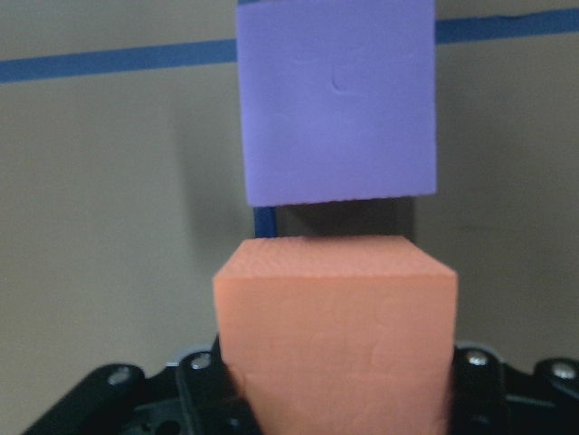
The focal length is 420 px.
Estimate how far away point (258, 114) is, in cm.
12.9
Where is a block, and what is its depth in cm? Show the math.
Location: (336, 325)
Endpoints: (220, 335), (452, 335)
Size in pixels = 452 - 220 = 232 px
Actual size ≈ 5.7 cm
Distance from the camera = focal length * actual size / size in pixels = 420 * 5.7 / 232 = 10.3 cm
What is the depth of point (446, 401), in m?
0.084
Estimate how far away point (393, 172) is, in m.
0.130
